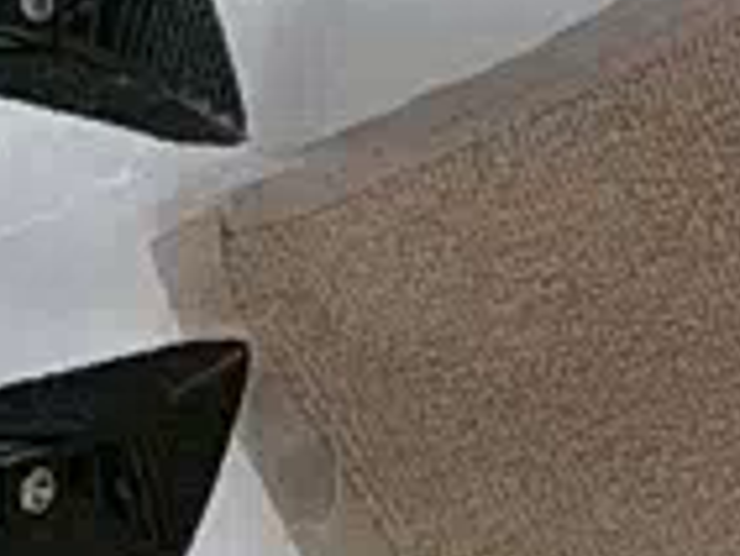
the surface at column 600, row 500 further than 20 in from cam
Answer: No
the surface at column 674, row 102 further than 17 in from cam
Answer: No
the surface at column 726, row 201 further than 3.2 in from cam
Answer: Yes
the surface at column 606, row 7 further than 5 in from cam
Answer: Yes
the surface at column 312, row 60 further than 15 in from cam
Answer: No
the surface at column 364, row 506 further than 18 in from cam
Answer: No
